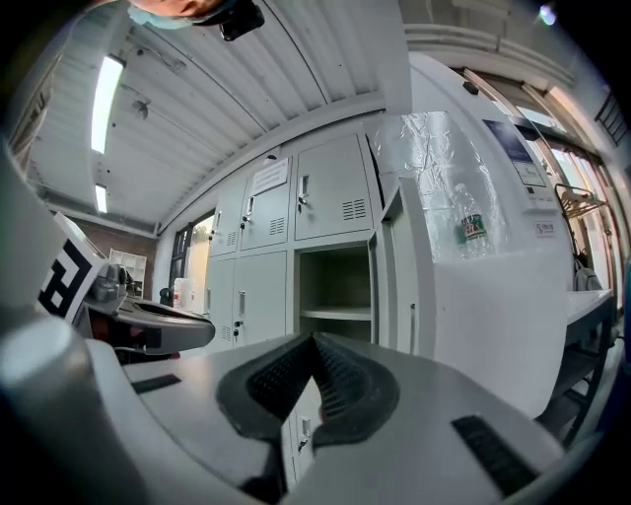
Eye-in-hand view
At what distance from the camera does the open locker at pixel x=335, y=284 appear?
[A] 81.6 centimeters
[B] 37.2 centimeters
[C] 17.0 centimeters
A
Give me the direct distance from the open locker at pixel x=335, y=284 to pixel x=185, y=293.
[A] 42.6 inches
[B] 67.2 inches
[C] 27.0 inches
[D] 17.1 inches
B
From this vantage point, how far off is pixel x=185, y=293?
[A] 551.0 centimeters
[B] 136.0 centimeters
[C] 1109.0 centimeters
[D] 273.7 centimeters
B
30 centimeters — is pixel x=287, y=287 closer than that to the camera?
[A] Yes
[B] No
B
